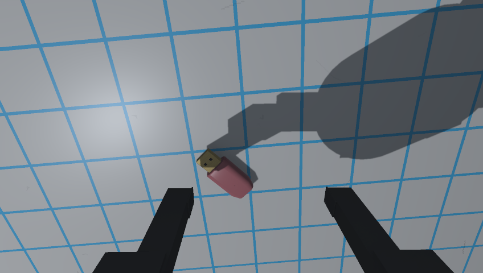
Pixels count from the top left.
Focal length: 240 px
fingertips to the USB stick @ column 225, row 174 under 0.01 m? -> no
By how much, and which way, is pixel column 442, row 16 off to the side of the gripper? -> right: 10.4 cm
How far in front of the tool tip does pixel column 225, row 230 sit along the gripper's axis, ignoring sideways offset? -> 3.6 cm
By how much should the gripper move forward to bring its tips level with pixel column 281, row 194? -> 3.5 cm
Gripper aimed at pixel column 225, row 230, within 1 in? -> no
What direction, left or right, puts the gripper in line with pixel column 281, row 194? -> right
